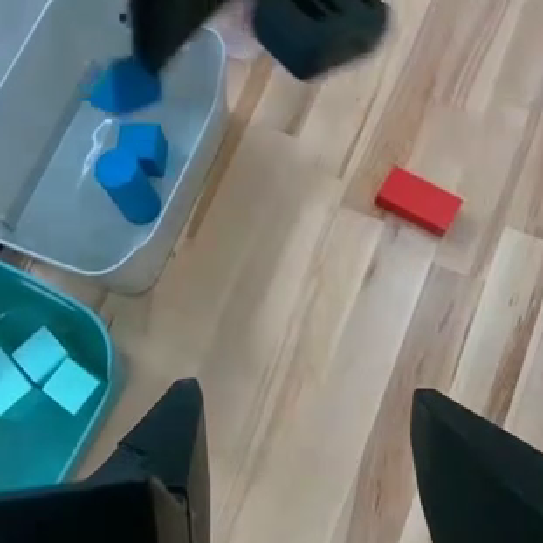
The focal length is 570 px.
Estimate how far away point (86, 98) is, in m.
0.462
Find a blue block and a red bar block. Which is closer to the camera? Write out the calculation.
Blue block: pixel (119, 173), depth ≈ 38.4 cm
Red bar block: pixel (411, 198), depth ≈ 42.7 cm
Comparison: 38.4 < 42.7
Closer: blue block
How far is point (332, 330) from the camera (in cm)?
41.9
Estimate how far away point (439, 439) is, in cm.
8.8
